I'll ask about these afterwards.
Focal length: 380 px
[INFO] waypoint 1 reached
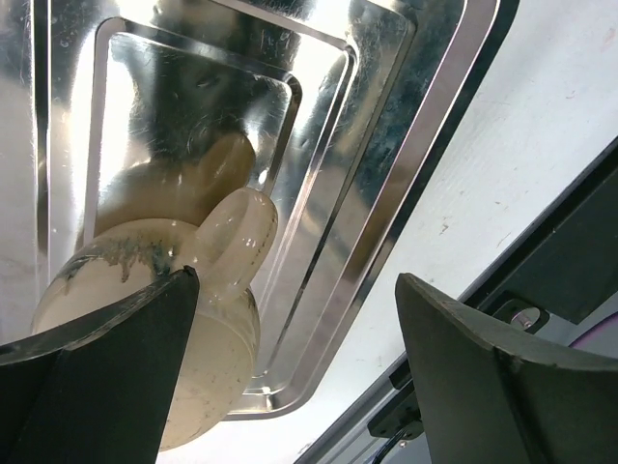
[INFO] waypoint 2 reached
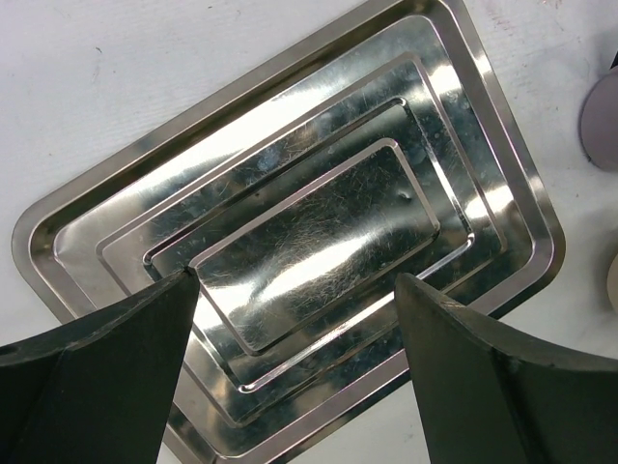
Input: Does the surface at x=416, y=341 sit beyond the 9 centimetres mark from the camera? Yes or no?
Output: Yes.
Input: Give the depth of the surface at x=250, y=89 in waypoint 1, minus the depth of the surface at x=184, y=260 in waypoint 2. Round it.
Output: -9 centimetres.
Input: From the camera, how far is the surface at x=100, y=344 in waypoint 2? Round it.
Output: 8 centimetres.
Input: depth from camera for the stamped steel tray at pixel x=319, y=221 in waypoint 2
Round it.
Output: 28 centimetres.
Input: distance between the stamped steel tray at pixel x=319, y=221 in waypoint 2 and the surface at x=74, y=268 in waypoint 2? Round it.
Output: 17 centimetres.
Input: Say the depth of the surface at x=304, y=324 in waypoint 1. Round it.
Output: 28 centimetres.
